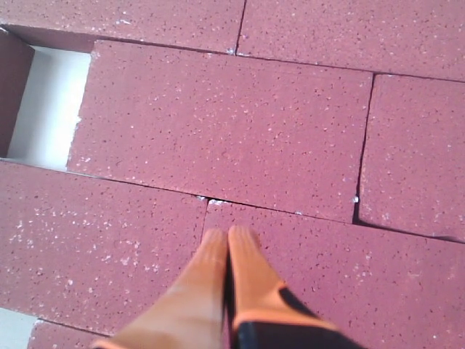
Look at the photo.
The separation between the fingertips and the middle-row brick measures 18 cm.
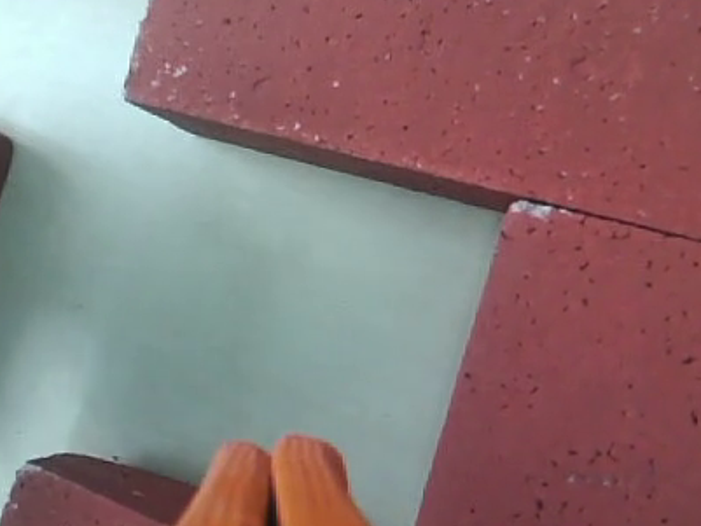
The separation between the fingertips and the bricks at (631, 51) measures 16 cm.
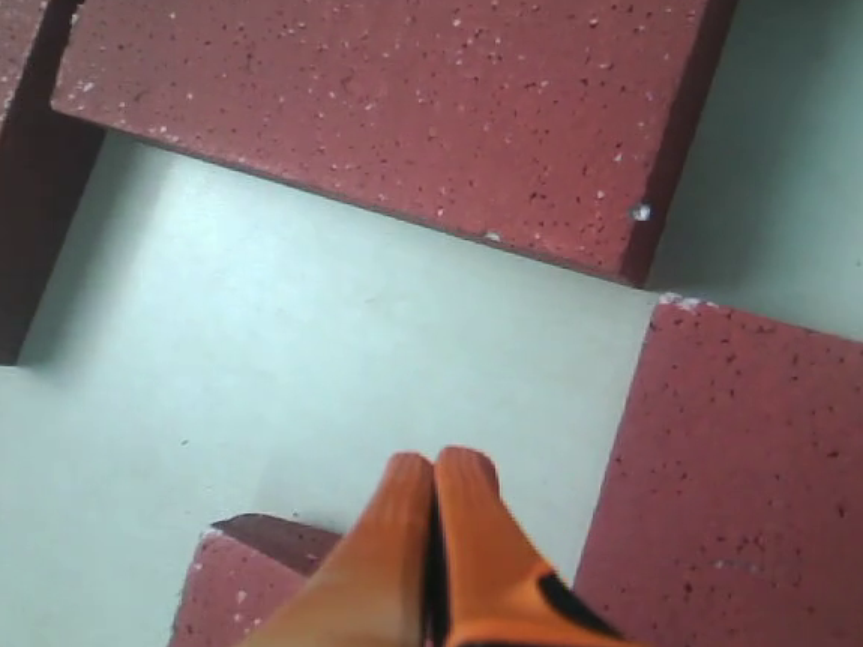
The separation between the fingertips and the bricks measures 16 cm.
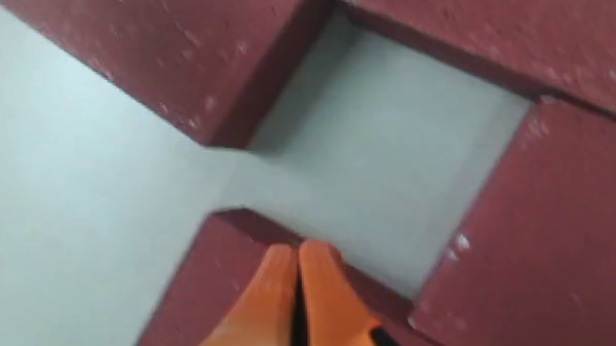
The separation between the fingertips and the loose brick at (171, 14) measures 17 cm.
